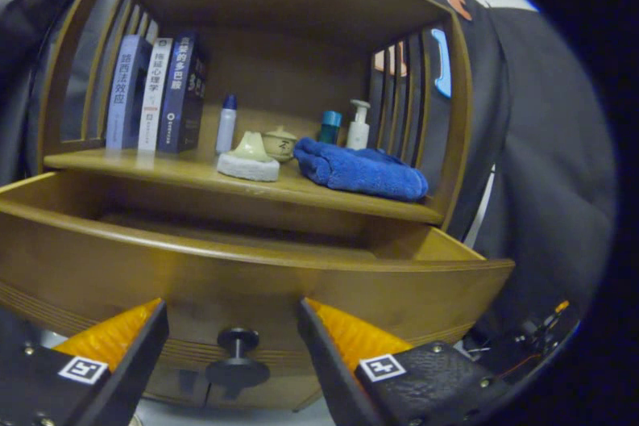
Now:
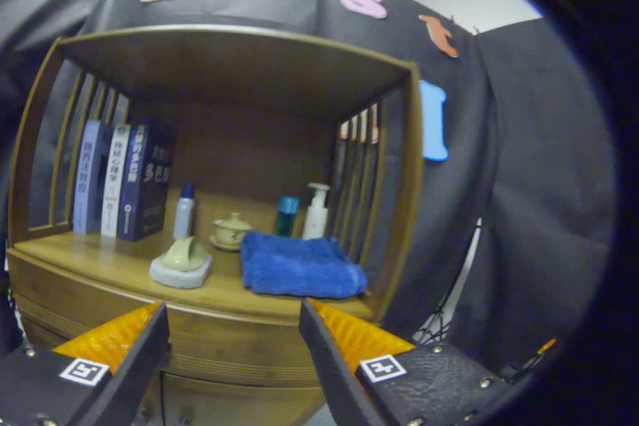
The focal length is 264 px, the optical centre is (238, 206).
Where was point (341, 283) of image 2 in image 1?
[409, 182]
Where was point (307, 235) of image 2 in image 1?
[353, 147]
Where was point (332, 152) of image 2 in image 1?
[367, 79]
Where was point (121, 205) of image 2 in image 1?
[162, 114]
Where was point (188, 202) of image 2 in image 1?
[231, 112]
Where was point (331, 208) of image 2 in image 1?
[372, 126]
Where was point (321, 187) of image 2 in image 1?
[363, 104]
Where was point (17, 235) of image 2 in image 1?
[48, 149]
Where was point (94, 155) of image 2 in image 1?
[133, 66]
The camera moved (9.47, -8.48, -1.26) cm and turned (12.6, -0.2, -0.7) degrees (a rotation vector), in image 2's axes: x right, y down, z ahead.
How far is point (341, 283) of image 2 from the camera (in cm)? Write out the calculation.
Match in image 1: (409, 182)
Lens distortion: too large to triangulate
Estimated depth: about 31.5 cm
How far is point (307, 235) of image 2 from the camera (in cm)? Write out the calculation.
Match in image 1: (353, 147)
Lens distortion: too large to triangulate
Estimated depth: about 53.4 cm
